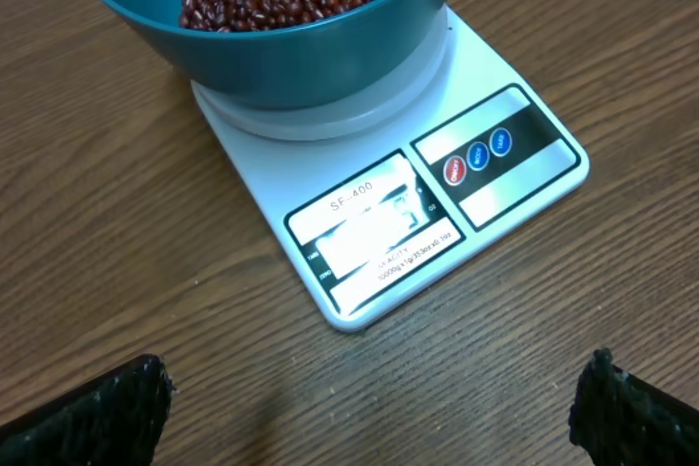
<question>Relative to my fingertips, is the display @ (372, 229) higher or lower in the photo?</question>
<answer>In the photo, the display @ (372, 229) appears higher than the fingertips.</answer>
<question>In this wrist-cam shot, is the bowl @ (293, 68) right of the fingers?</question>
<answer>No</answer>
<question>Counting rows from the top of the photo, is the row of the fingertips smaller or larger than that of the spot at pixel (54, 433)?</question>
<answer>The row number is smaller for the fingertips.</answer>
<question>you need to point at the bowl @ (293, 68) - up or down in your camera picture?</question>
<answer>To aim directly at the bowl @ (293, 68), the end effector must shift, in its own camera frame, up.</answer>
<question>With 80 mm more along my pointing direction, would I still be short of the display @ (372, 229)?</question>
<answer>Yes</answer>
